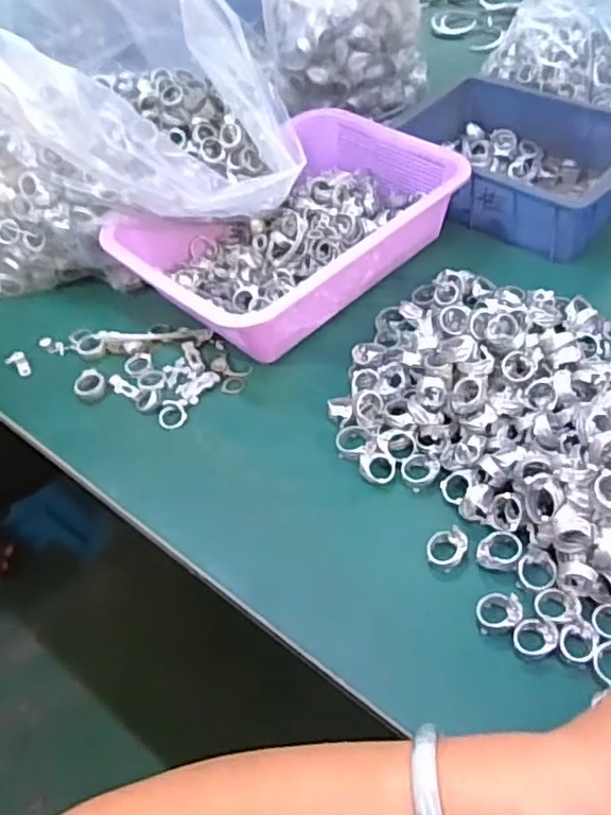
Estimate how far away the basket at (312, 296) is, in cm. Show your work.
Edges: (196, 321), (434, 142)
Actual size ~ 28.8 cm
Size in pixels = sqrt((434 - 196)**2 + (321 - 142)**2) = 298 px
Focal length ~ 670 px
Depth = focal length * actual size / size in pixels = 670 * 28.8 / 298 = 64.8 cm
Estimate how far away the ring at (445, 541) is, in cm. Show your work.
Edges: (448, 529), (448, 570)
Actual size ~ 2.8 cm
Size in pixels = 570 - 529 = 41 px
Depth = focal length * actual size / size in pixels = 670 * 2.8 / 41 = 45.8 cm
